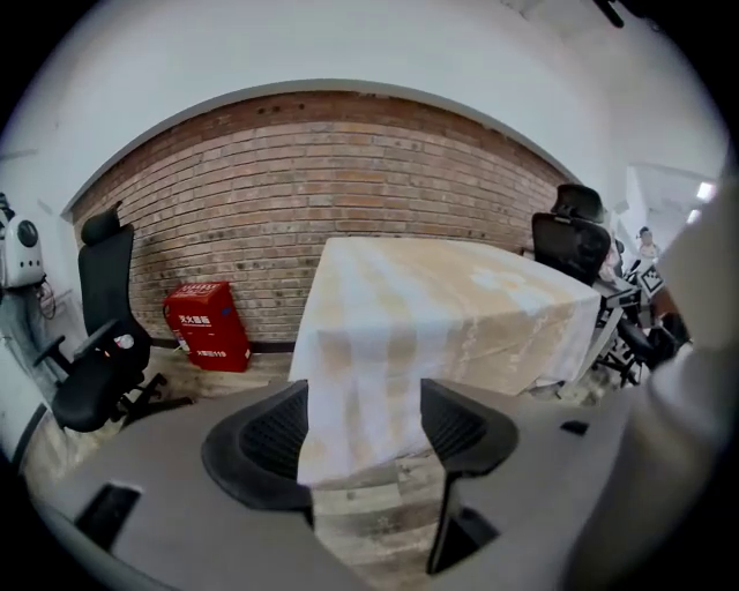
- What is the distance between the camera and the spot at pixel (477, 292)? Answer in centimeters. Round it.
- about 26 cm
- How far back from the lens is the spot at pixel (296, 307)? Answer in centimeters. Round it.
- about 104 cm
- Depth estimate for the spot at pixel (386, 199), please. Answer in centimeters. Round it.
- about 83 cm
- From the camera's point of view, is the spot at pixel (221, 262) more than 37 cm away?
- yes
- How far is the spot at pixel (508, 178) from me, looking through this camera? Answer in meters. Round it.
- about 0.83 m
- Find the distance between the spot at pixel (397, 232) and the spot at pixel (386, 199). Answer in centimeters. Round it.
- about 19 cm
